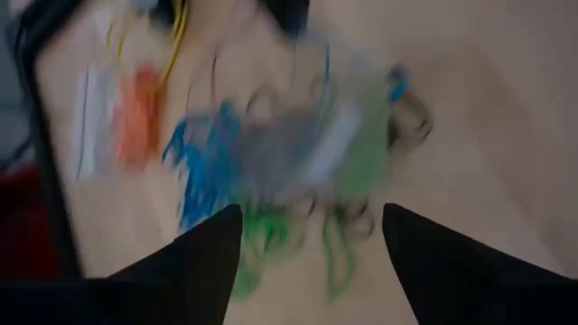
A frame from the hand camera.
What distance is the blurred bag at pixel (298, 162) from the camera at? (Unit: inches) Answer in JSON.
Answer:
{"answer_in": 11.7}
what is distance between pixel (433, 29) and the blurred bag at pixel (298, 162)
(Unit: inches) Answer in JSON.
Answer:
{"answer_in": 6.8}
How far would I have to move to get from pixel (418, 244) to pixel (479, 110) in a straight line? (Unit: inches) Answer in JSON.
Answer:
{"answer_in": 8.1}
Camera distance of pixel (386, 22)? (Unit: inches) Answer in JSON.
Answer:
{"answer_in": 10.7}
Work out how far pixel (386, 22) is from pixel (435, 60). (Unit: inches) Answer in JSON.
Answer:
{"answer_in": 2.3}
